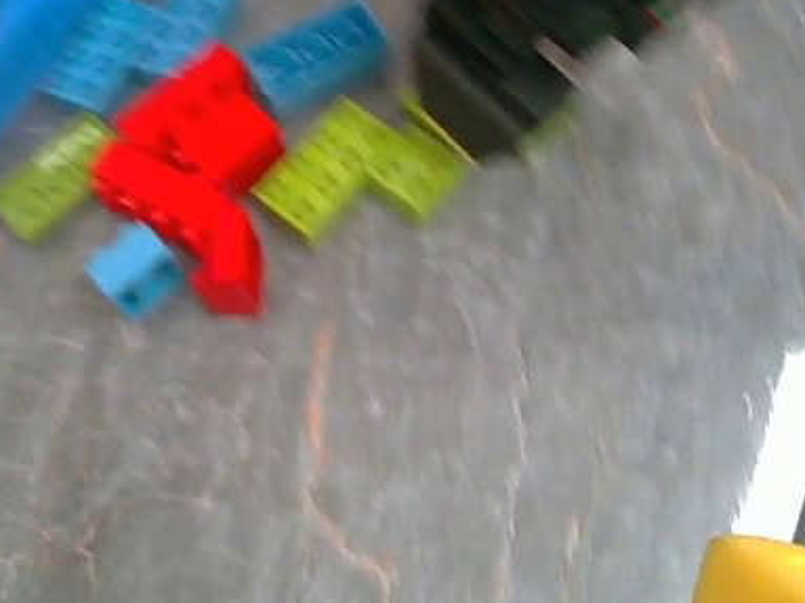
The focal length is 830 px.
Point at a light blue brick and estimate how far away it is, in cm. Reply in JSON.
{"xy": [135, 272], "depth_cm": 34.5}
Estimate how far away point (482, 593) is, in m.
0.314
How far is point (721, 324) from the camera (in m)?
0.344
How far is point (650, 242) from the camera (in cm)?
36.1
